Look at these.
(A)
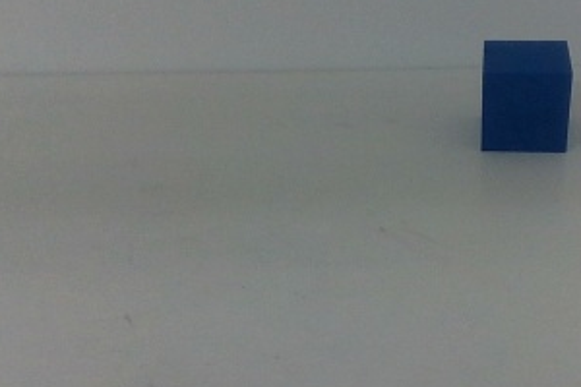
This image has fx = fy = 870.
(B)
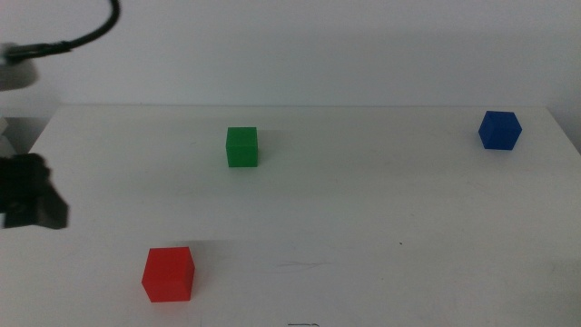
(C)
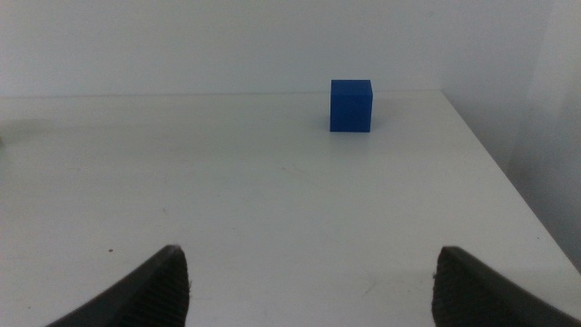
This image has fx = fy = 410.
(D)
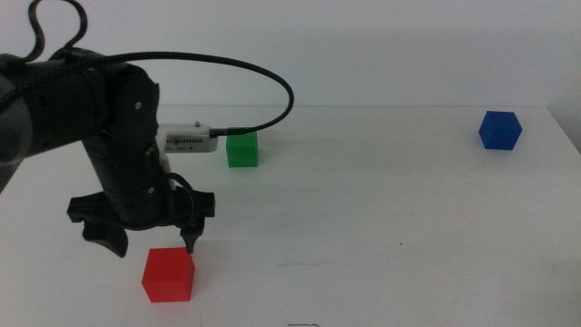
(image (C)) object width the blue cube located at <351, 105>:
49 millimetres
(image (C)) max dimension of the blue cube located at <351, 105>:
68 millimetres
